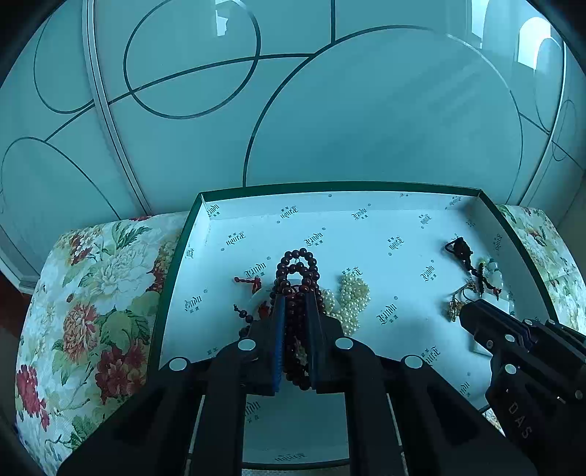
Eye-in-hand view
[request] Estimate the distance between the camera and the spot at column 457, row 177. Report lengths in centimetres. Return JSON.
[reply] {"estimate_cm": 26.3}
[request] Tell me the distance from the viewpoint to the spot at column 222, row 264. Report lengths in centimetres. Return JSON.
[reply] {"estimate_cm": 18.5}
[request] From where this photo was taken, how far away is the spot at column 137, row 240? Report lengths in centimetres. Return JSON.
[reply] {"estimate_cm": 21.1}
[request] Is the spot at column 327, row 286 nearer than 7.5 centimetres to the camera or not? Return JSON.
[reply] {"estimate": false}
[request] which one is more distant the spot at column 313, row 249 or the spot at column 288, row 178
Return JSON.
[reply] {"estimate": "spot at column 288, row 178"}
